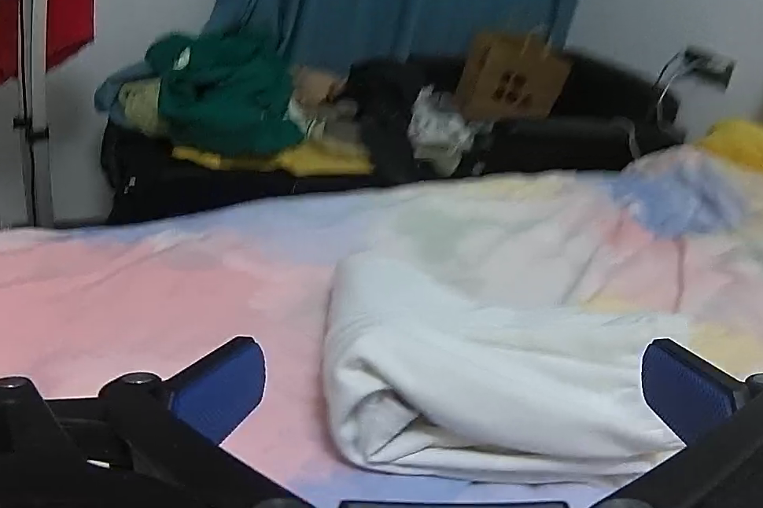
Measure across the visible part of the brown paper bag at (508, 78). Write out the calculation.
Physical span ≈ 36.1 cm
Edge pixels: (461, 75), (565, 83)
Span in pixels = √((565 − 461)² + (83 − 75)²) = 104 px
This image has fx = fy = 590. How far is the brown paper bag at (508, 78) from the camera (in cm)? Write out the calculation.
Depth = focal length × physical span / span in pixels = 590 × 36.1 / 104 = 204.8 cm
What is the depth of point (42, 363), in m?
0.430
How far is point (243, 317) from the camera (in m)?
0.563
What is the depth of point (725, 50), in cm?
173.2
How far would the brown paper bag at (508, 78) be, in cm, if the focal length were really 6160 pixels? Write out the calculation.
Depth = focal length × physical span / span in pixels = 6160 × 36.1 / 104 = 2138.2 cm
